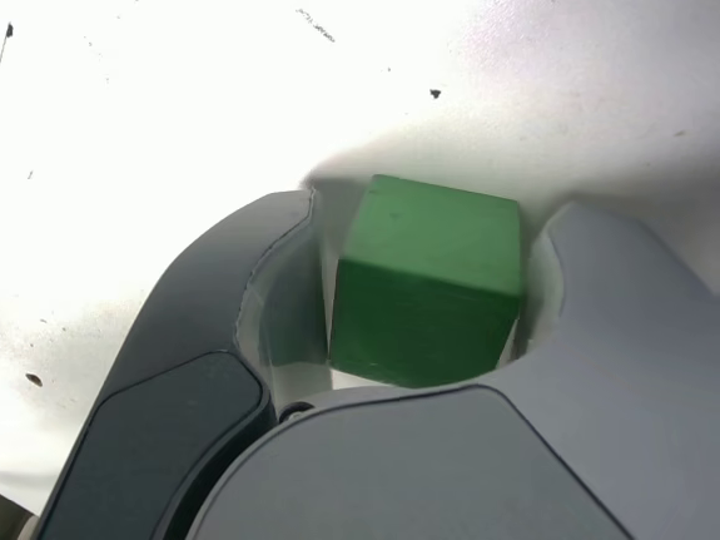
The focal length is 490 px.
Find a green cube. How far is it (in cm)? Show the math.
Location: (428, 277)
Endpoints: (338, 270), (519, 305)
Size in pixels = sqrt((519 - 338)^2 + (305 - 270)^2) = 184 px
Physical size: about 3.8 cm
Depth = focal length * physical size / size in pixels = 490 * 3.8 / 184 = 10.1 cm
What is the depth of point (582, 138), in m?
0.117
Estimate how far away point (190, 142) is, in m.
0.150
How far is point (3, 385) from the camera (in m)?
0.288
